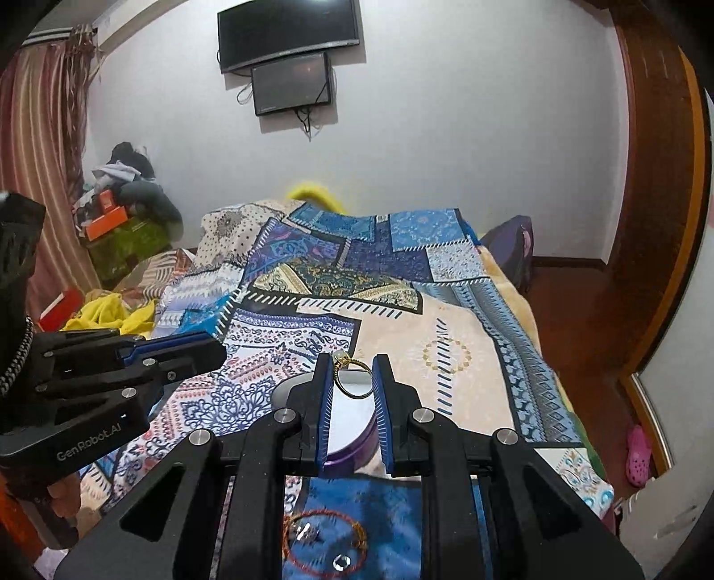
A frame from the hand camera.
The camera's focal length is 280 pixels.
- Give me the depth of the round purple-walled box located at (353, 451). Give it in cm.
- About 17cm.
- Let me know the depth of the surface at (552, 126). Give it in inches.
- About 39in.
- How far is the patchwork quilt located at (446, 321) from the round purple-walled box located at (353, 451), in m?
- About 0.22m.
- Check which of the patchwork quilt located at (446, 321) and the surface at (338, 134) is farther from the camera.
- The surface at (338, 134).
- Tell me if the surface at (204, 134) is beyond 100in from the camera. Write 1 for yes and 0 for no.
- 0
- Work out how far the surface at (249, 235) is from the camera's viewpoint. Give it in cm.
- About 61cm.
